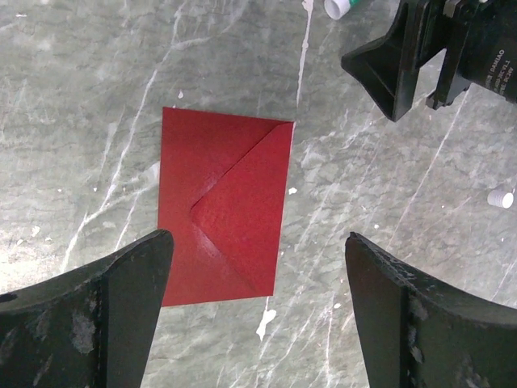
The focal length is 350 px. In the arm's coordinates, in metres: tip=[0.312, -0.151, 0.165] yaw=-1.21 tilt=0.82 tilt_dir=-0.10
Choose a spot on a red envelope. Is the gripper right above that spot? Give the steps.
Red envelope: pixel (224, 149)
Spot straight below the gripper: (186, 188)
Offset right in the picture ~ 0.032 m
Offset up in the picture ~ 0.032 m
Picture right, in the arm's axes = (cos(yaw), sin(yaw)) = (cos(-1.21), sin(-1.21)) = (0.353, -0.936)
Picture up, in the arm's axes = (-sin(yaw), cos(yaw)) = (0.936, 0.353)
Move = offset right * picture right + offset up * picture up = 0.032 * (0.353, -0.936) + 0.032 * (0.936, 0.353) = (0.041, -0.019) m
Target = tip + move = (0.312, -0.151) + (0.041, -0.019) = (0.353, -0.170) m
Distance to move = sqrt(0.041**2 + (-0.019)**2) = 0.045 m
Lined up (within 0.02 m)? 0.045 >= 0.02, so no
